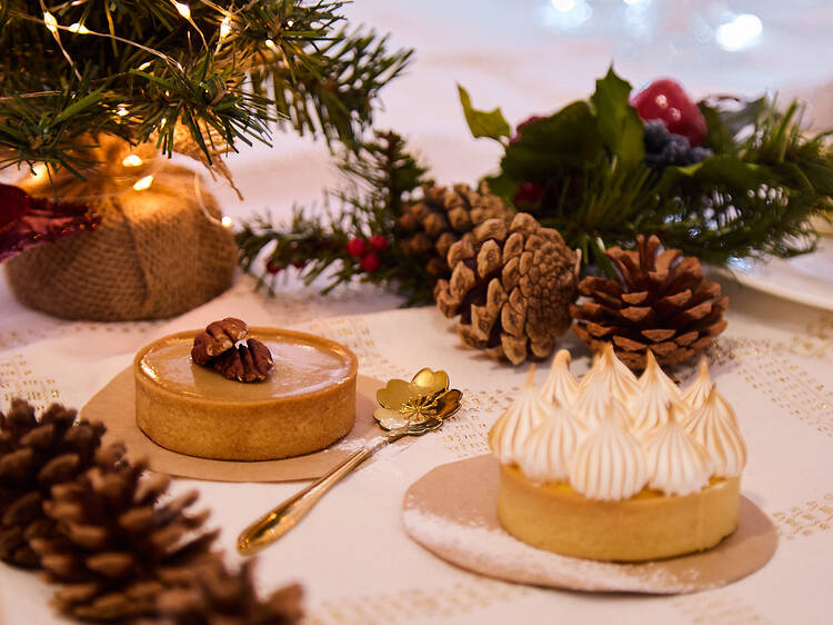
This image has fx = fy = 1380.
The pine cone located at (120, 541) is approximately 5 cm in width.
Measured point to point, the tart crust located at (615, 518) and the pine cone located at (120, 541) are 15 cm apart.
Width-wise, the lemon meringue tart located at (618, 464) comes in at 8 cm.
